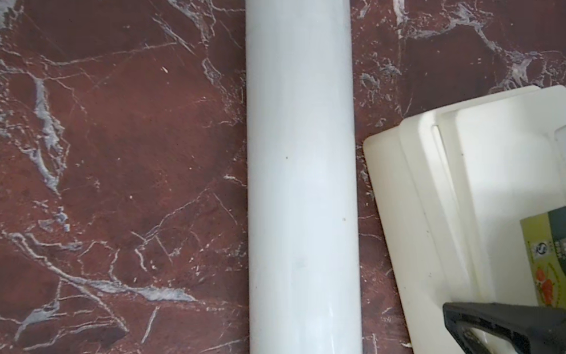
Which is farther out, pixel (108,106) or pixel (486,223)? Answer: pixel (108,106)
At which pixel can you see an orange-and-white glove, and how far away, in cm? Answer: I can't tell, because I don't see any orange-and-white glove.
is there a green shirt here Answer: no
